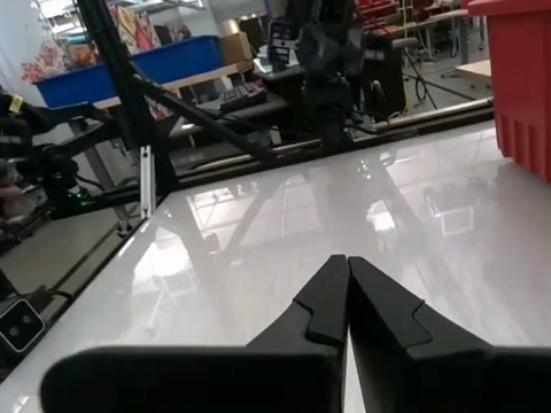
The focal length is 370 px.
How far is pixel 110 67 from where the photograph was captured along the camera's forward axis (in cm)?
71.3

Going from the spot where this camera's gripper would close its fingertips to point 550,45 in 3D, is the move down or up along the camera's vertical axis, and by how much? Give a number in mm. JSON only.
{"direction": "up", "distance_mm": 180}

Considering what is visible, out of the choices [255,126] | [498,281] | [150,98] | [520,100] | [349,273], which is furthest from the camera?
[255,126]

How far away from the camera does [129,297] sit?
46.3cm

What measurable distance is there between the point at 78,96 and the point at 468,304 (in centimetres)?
231.8

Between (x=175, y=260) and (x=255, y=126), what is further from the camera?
(x=255, y=126)

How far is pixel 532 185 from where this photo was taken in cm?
42.9

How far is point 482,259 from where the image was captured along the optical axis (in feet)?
1.09

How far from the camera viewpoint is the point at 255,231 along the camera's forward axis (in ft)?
1.74

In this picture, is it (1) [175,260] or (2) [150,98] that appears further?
(2) [150,98]

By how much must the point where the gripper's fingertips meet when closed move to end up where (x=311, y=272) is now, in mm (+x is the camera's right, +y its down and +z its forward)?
(19, 53, 295)

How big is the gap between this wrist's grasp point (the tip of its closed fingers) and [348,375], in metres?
0.19

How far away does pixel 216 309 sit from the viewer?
391 mm

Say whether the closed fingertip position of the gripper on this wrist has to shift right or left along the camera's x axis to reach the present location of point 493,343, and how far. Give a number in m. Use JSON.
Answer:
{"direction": "right", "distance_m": 0.137}

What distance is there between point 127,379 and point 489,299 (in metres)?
0.32

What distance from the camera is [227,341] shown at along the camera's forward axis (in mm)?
343

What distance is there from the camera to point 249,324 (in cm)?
35.3

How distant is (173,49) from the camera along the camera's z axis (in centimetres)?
252.4

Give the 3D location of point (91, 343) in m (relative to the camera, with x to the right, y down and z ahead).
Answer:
(-0.189, 0.142, 0.400)

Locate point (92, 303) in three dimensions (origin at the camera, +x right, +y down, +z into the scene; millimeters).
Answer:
(-224, 120, 476)

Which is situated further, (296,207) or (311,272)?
(296,207)

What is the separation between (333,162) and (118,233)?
1.334 feet

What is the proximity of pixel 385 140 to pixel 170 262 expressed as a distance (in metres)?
0.47

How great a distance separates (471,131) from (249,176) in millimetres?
434

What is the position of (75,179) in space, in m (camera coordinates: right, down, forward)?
(-0.436, -0.059, 0.855)

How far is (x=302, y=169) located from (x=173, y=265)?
0.32m

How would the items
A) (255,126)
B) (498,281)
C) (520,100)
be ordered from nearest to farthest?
(498,281)
(520,100)
(255,126)
